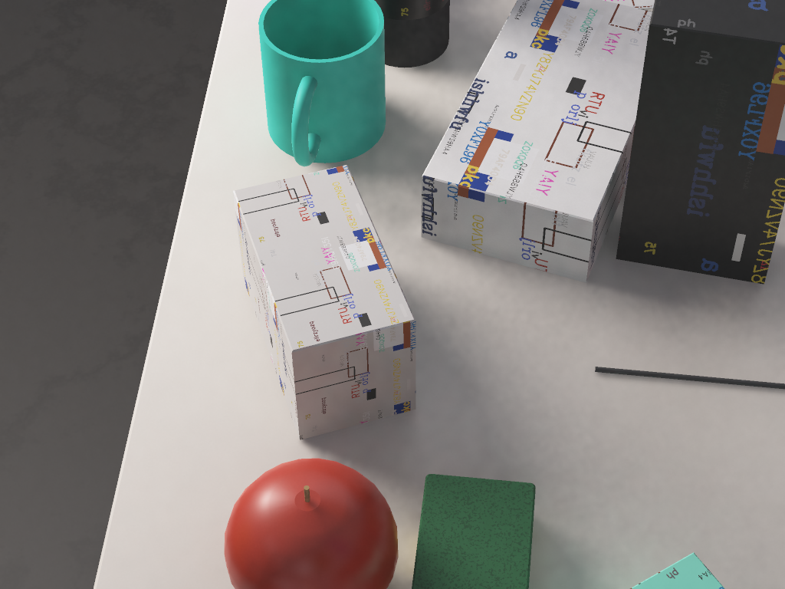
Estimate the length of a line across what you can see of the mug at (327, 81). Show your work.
Real size ≈ 7.4 cm
Opposite edges: (264, 83), (384, 81)
Size in pixels = √((384 - 264)² + (83 - 81)²) = 120 px
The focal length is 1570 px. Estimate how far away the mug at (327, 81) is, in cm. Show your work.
Distance = focal length · real size / size in pixels = 1570 · 7.4 / 120 = 96.8 cm
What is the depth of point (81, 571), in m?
1.560
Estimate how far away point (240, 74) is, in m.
1.046
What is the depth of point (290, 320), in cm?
80.2
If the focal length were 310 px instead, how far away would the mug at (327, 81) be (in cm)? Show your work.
Distance = focal length · real size / size in pixels = 310 · 7.4 / 120 = 19.1 cm
